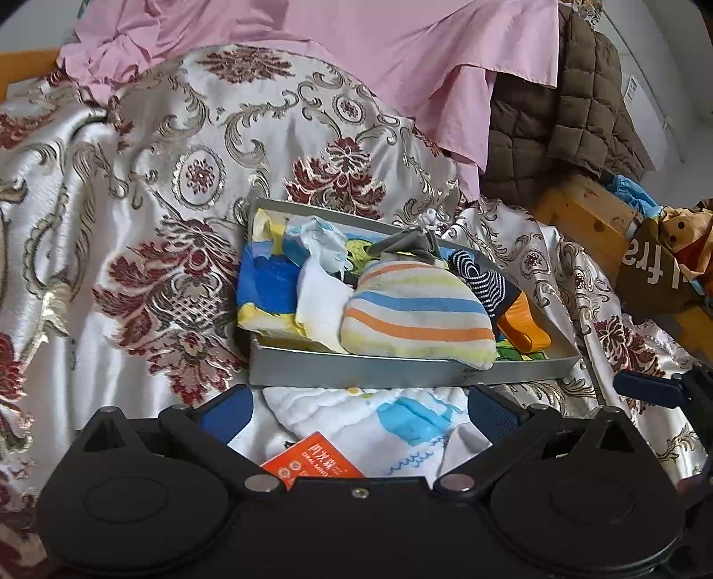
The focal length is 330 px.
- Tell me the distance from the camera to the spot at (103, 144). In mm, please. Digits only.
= 206
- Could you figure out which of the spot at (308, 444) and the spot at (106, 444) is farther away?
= spot at (308, 444)
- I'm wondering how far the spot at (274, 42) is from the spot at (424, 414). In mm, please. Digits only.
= 697
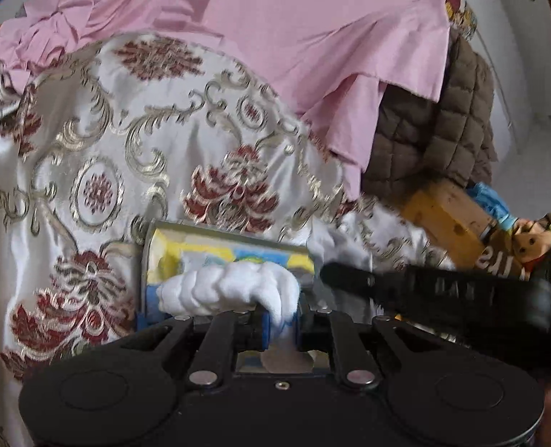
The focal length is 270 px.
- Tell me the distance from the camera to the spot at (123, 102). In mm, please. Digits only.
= 286
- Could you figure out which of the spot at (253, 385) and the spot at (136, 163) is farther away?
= spot at (136, 163)
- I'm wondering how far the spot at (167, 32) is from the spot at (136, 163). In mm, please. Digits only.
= 363
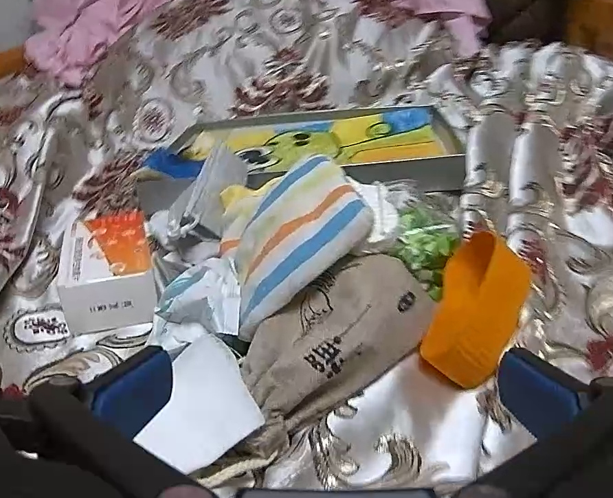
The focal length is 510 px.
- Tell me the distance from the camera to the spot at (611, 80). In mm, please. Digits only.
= 531
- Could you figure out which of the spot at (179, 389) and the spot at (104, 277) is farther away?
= spot at (104, 277)
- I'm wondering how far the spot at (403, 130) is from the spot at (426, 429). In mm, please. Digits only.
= 492
